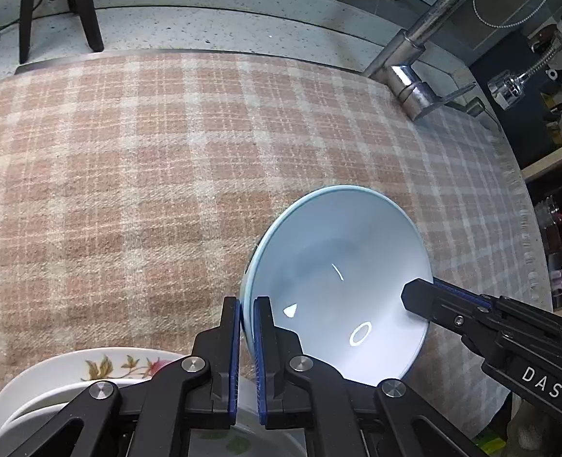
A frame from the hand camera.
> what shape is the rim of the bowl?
round
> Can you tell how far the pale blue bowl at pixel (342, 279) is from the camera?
about 16.9 centimeters
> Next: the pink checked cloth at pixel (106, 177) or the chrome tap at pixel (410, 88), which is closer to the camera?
the pink checked cloth
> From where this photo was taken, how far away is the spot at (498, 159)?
about 42.2 centimeters
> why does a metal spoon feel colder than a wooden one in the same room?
metal conducts heat away from your hand faster than wood does.
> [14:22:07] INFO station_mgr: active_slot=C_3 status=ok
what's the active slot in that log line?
the active slot is C_3.
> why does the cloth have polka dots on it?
it's checked, not polka-dotted
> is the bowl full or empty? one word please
empty
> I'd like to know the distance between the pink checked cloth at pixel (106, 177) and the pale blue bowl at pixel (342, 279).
about 15.6 centimeters
